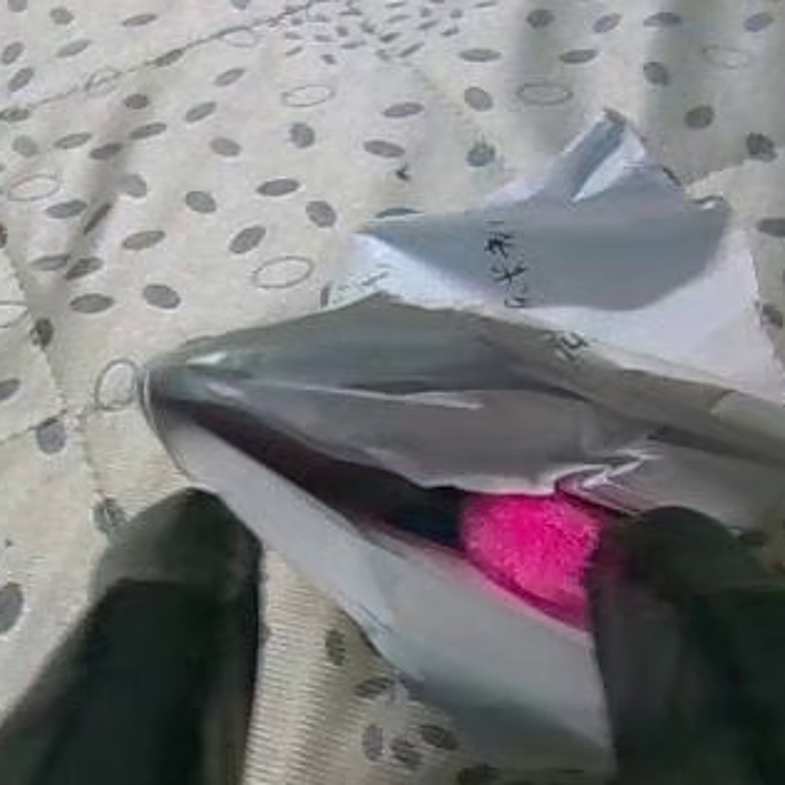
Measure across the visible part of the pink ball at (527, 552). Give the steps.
Physical size ~ 1.2 cm
Edges: (519, 592), (539, 497)
Size in the image = sqrt((539 - 519)**2 + (592 - 497)**2) = 97 px
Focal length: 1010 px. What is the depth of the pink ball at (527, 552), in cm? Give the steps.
Distance from the camera = focal length * physical size / size in the image = 1010 * 1.2 / 97 = 12.5 cm
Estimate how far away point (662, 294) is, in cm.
12.9
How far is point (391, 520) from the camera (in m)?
0.119
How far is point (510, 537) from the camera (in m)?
0.117
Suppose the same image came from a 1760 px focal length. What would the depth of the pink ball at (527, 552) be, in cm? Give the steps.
Distance from the camera = focal length * physical size / size in the image = 1760 * 1.2 / 97 = 21.8 cm
